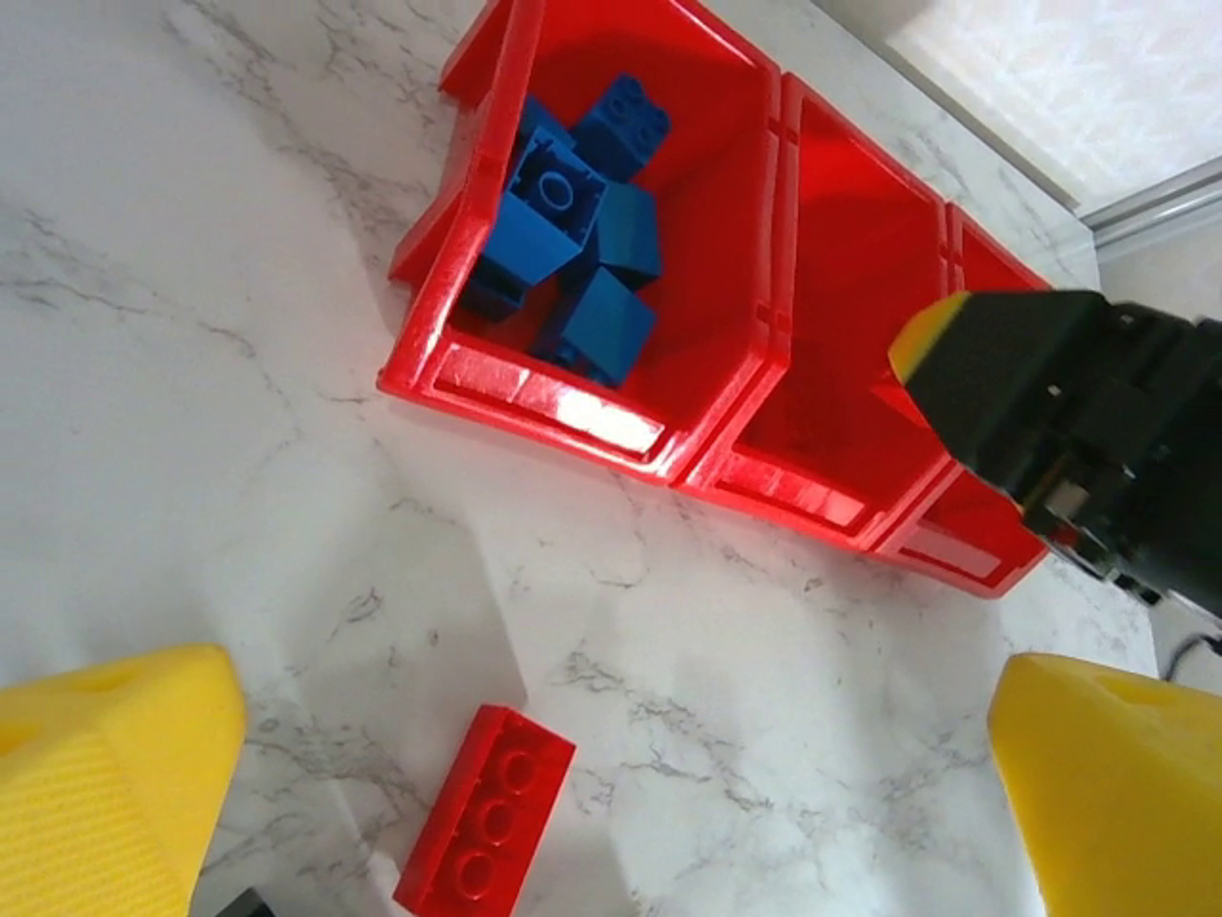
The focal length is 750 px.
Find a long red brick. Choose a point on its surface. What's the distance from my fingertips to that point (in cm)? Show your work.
Where the fingertips would meet: at (616, 688), depth ≈ 9.5 cm
Long red brick: at (487, 807), depth ≈ 23.5 cm
Ahead = object depth − fingertip depth = 23.5 − 9.5 = 14.0 cm
Right of the fingertips ≈ -3.9 cm
Down from the fingertips ≈ 8.2 cm
Distance = √(ahead² + right² + down²) = √(14.0² + (-3.9)² + 8.2²) = 16.7 cm
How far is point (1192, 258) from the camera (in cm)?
69.5
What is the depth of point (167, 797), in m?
0.080
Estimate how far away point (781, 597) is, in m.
0.362
